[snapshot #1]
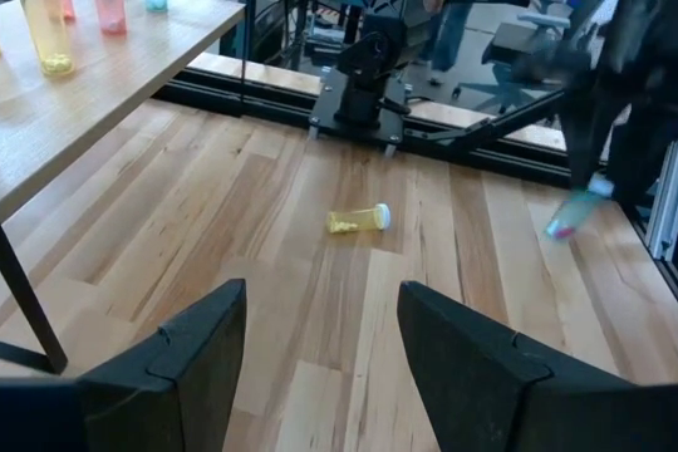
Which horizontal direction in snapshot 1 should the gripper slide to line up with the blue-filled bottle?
right

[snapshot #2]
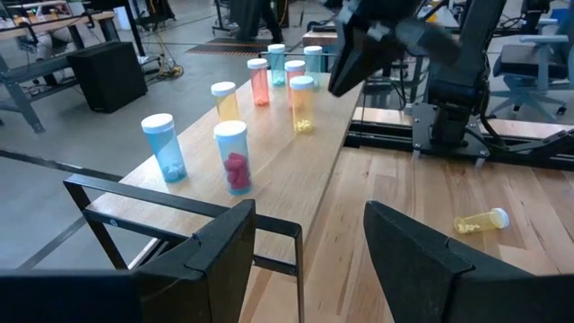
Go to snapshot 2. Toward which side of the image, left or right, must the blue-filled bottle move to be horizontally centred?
right

